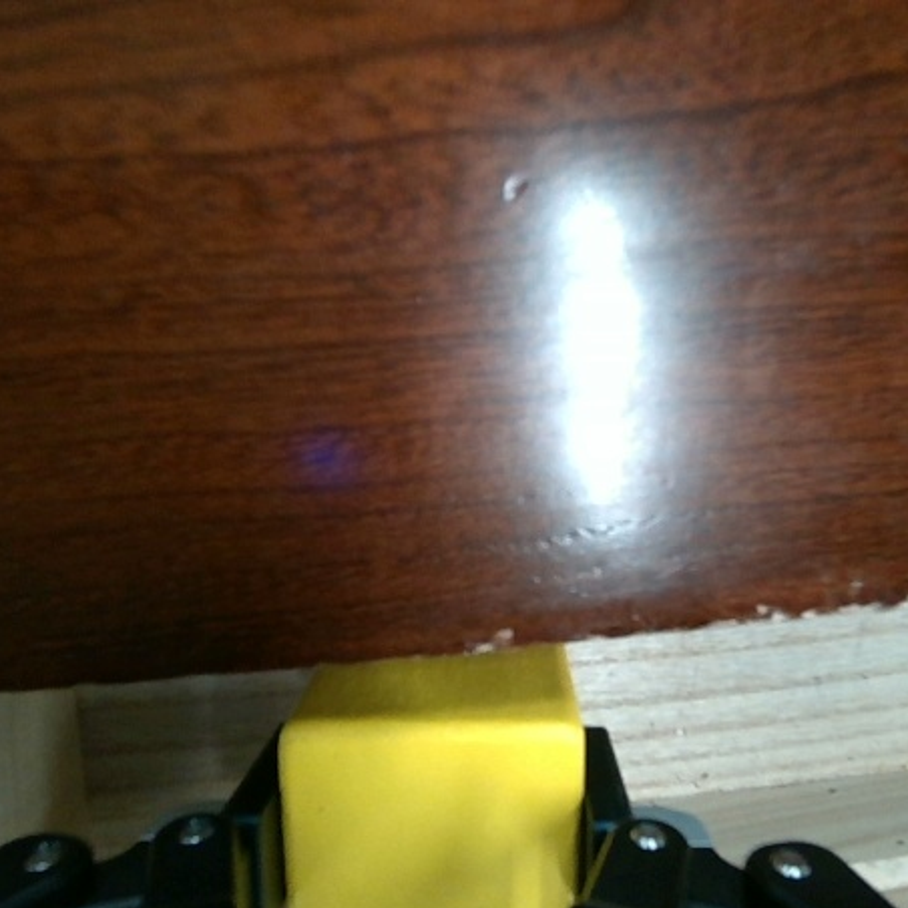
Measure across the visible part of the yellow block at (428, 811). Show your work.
True size ≈ 5.0 cm
Endpoints: (282, 820), (580, 802)
Size in pixels = sqrt((580 - 282)^2 + (820 - 802)^2) = 299 px
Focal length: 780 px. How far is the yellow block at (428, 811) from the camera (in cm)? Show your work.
Depth = focal length * true size / size in pixels = 780 * 5.0 / 299 = 13.0 cm
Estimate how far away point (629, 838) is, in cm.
11.4
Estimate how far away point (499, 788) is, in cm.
13.0
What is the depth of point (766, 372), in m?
0.120
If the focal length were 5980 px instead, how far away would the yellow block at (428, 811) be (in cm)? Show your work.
Depth = focal length * true size / size in pixels = 5980 * 5.0 / 299 = 100.0 cm
